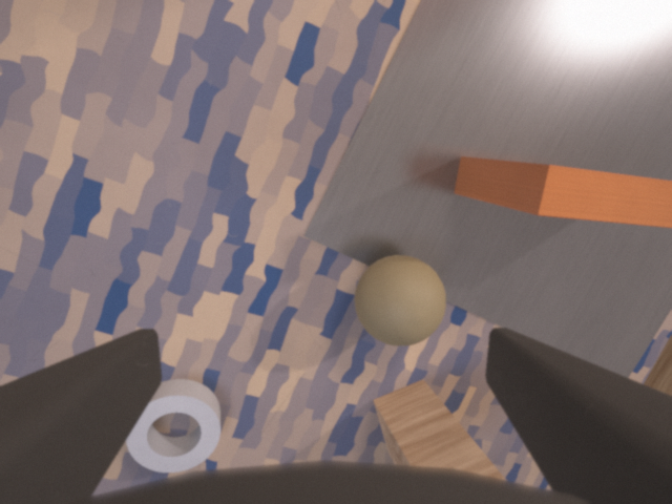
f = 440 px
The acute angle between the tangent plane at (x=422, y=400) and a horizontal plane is 90 degrees.
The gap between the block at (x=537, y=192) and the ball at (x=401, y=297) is 5 cm.
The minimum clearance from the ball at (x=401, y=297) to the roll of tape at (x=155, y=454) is 11 cm.
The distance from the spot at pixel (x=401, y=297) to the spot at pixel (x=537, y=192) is 9 cm.
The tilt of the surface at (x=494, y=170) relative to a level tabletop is 90 degrees.
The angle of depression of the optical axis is 69 degrees.
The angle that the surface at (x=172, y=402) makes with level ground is 0 degrees.
